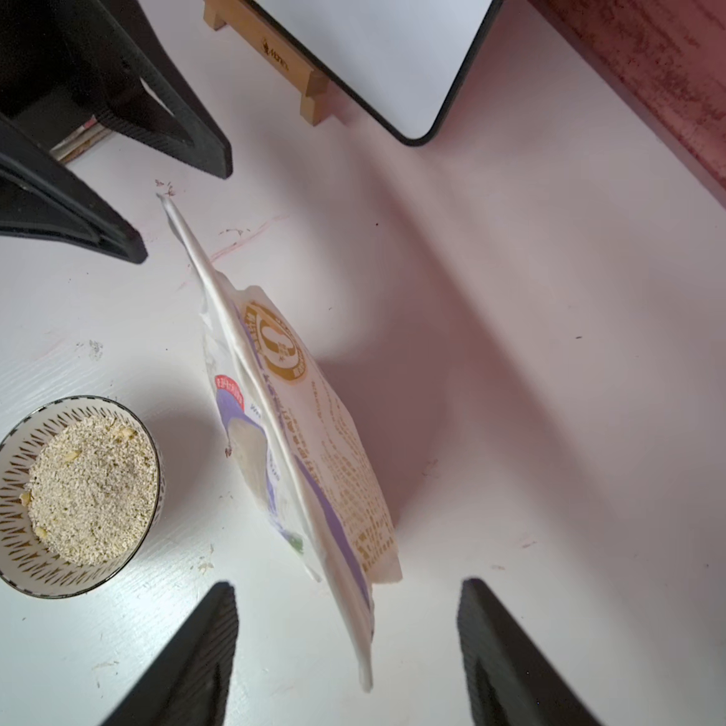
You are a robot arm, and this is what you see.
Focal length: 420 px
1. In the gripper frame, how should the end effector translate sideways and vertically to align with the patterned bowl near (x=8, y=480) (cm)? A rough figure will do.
22 to the left, then 10 down
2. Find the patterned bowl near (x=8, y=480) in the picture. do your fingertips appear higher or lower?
lower
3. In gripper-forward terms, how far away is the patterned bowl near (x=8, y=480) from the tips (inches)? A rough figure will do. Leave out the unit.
6
